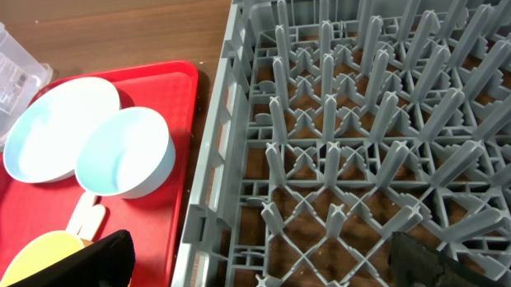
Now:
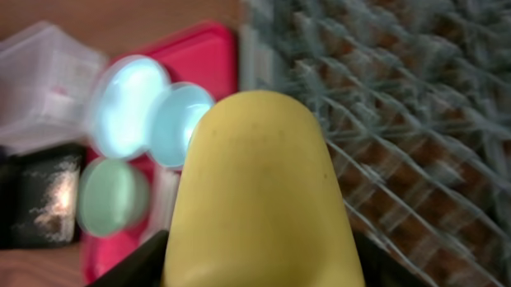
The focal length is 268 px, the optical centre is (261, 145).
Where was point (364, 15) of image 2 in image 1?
[328, 79]
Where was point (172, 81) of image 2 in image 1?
[126, 106]
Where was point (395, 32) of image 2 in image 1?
[353, 97]
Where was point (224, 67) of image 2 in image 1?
[186, 103]
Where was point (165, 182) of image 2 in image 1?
[83, 216]
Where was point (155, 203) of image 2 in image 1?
hidden
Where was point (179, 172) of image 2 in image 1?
[105, 206]
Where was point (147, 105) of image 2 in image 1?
[88, 128]
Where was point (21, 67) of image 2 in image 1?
out of view
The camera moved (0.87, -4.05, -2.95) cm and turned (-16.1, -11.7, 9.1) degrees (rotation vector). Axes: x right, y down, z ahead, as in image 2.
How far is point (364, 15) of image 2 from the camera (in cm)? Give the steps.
Same point in image 1: (328, 79)
Lens distortion: small
Corrected for the turn = (328, 79) rotated by (16.1, 11.7, -9.1) degrees = (383, -36)
Disparity in y = -36 - 15 = -51 px
Pixels from centre = -36 - 145 = -181 px
Depth = (focal length * move down - pixels from centre * move ahead) / disparity = (268 * (-4.05) - (-181) * (-2.95)) / (-51) = (-1085.4 - 533.95) / (-51) = -1619.35 / (-51) = 31.8 cm
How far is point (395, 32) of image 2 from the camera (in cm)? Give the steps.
Same point in image 1: (353, 97)
Lens distortion: small
Corrected for the turn = (353, 97) rotated by (16.1, 11.7, -9.1) degrees = (417, -20)
Disparity in y = -20 - 32 = -52 px
Pixels from centre = -20 - 145 = -165 px
Depth = (focal length * move down - pixels from centre * move ahead) / disparity = (268 * (-4.05) - (-165) * (-2.95)) / (-52) = (-1085.4 - 486.75) / (-52) = -1572.15 / (-52) = 30.2 cm
